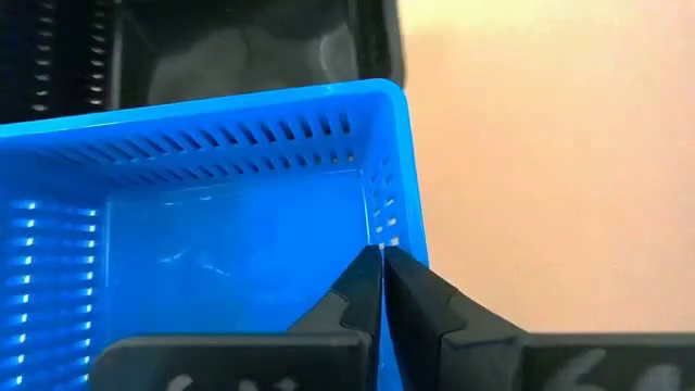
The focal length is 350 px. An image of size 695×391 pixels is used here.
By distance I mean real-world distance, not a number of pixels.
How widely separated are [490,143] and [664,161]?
0.511ft

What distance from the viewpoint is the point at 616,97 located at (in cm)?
32.8

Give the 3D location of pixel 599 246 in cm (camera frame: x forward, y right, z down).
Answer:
(30.7, 22.0, 4.1)

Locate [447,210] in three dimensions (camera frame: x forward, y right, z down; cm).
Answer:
(31.9, 8.8, 1.0)

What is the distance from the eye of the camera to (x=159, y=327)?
7.16 inches

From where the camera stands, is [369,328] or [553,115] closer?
[369,328]

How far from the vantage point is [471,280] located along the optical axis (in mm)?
307

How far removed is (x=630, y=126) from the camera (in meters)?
0.323

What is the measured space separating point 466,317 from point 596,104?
357 mm

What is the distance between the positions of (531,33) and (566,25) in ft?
0.115

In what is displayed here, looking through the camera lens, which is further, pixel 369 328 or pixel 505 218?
pixel 505 218

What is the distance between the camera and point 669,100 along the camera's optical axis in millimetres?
325

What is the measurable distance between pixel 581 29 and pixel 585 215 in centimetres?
18.4

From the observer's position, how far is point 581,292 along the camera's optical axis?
302 mm

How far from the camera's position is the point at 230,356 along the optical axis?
0.115ft

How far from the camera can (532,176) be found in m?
0.321
